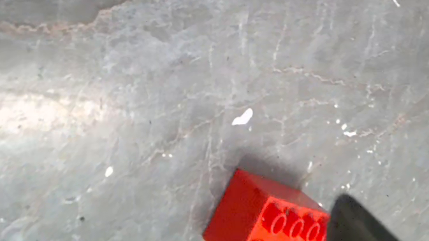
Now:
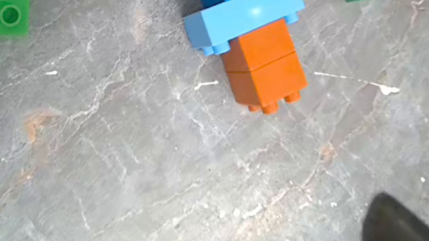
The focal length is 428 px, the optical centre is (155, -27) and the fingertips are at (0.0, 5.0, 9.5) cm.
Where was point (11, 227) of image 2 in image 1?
[233, 5]
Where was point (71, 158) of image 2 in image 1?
out of view
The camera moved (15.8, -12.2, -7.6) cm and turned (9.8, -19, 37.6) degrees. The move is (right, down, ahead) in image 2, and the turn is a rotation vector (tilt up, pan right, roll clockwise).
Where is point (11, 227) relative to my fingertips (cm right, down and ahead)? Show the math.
Same point in image 1: (233, 5)
Lens distortion: small
Without the rotation = (233, 5) rotated by (-9.8, 19, -37.6) degrees = (417, -29)
Shift in x = 417 - 11 = 406 px
Pixels from centre = 417 - 155 = 262 px
Depth = (focal length * move right - pixels from centre * move ahead) / shift = (428 * 15.8 - 262 * (-7.6)) / 406 = (6762.4 - (-1991.2)) / 406 = 8753.6 / 406 = 21.6 cm
Right of the camera ~ -7.2 cm
Down from the camera ~ 12.0 cm
From the fingertips = (right, down, depth) - fingertips = (-7.2, 12.0, 21.6) - (0.0, 5.0, 9.5) = (-7.2, 7.0, 12.1) cm
Would closing now pinch that exact spot? no
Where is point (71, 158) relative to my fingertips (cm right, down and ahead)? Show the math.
Same point in image 1: out of view, so can't triangulate
Depth by eye ~ 23.0 cm
Right of the camera ~ -4.5 cm
Down from the camera ~ 9.3 cm
From the fingertips = (right, down, depth) - fingertips = (-4.5, 9.3, 23.0) - (0.0, 5.0, 9.5) = (-4.5, 4.3, 13.5) cm
Would closing now pinch that exact spot? no
